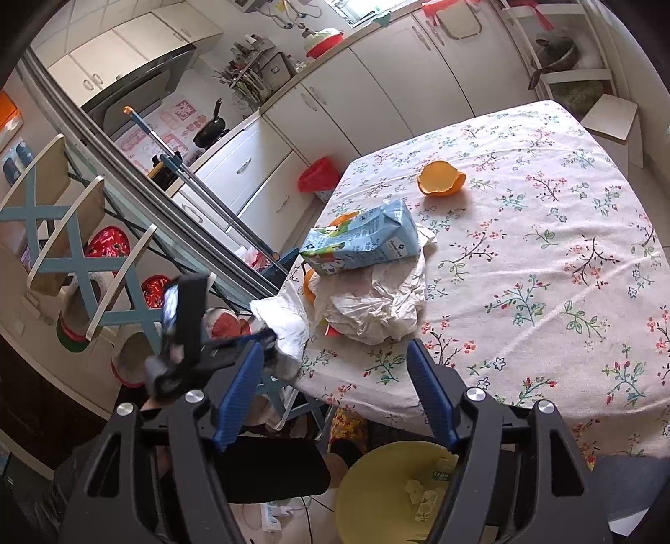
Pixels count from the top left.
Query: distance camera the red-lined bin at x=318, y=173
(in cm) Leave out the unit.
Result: 142.2
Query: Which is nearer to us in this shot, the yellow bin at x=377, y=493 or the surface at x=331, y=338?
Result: surface at x=331, y=338
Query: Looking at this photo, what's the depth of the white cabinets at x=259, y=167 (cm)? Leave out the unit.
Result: 138.7
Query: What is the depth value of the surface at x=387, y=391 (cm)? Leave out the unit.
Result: 19.6
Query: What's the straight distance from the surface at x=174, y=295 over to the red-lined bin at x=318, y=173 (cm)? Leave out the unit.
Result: 138.2
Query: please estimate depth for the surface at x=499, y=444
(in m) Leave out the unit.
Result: 0.050
